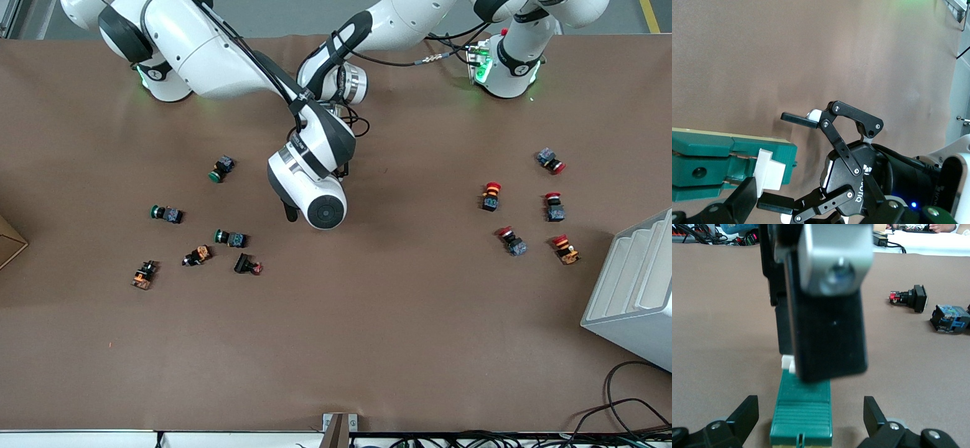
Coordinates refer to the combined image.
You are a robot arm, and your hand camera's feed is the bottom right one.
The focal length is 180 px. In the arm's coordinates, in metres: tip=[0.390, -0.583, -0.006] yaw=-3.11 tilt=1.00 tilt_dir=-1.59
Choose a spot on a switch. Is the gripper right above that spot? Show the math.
Switch: at (803, 414)
Going straight down, the gripper lands at: (811, 406)
Error right in the picture: about -0.006 m
Error up in the picture: about -0.022 m
Picture right, in the arm's axes = (cos(yaw), sin(yaw)) = (cos(-3.11), sin(-3.11)) = (-1.000, -0.032)
Picture up, in the arm's axes = (-sin(yaw), cos(yaw)) = (0.032, -1.000)
Move = error right * picture right + error up * picture up = -0.006 * (-1.000, -0.032) + (-0.022) * (0.032, -1.000) = (0.005, 0.022) m
New position = tip + move = (0.390, -0.583) + (0.005, 0.022) = (0.395, -0.561) m
Distance to move = sqrt(0.005^2 + 0.022^2) = 0.023 m
Lined up (within 0.02 m)? 0.023 >= 0.02, so no
